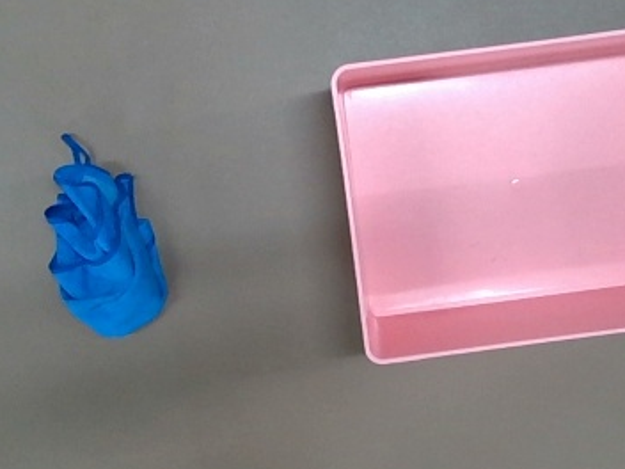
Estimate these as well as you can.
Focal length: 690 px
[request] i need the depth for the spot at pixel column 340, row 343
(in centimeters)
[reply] around 66.0 centimeters
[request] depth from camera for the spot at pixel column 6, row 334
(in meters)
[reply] around 0.668 meters
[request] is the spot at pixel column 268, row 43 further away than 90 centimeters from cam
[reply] nope
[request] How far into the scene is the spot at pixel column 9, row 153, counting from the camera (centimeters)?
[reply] around 64.0 centimeters
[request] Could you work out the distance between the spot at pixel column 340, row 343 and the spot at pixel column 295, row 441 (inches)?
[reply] around 4.3 inches
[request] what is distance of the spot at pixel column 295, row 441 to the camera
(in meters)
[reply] around 0.678 meters
